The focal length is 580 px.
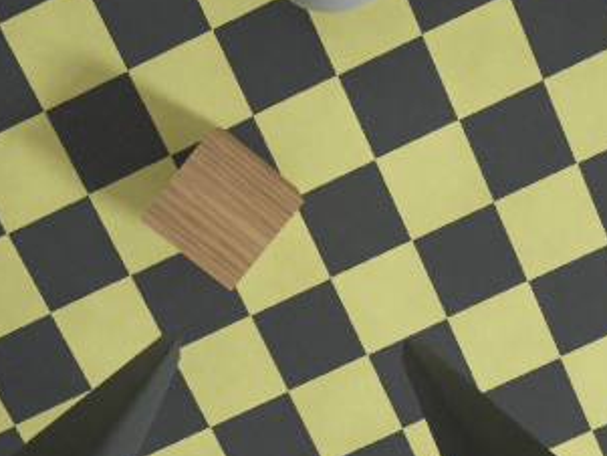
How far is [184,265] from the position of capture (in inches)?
12.44

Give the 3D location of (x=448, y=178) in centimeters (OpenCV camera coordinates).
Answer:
(7.8, -2.7, 31.6)

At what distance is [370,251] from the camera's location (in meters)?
0.321

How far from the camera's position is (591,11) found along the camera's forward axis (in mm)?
305

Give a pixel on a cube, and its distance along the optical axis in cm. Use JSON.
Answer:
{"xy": [222, 206], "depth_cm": 25.9}

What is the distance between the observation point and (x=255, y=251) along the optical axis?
26.4 centimetres

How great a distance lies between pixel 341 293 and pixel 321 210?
0.156 feet

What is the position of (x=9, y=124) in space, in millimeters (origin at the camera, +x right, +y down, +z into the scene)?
(-154, -54, 297)

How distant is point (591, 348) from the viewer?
0.339 m

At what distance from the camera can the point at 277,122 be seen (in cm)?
30.5

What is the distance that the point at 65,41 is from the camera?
0.954ft

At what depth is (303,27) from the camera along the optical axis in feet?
0.974
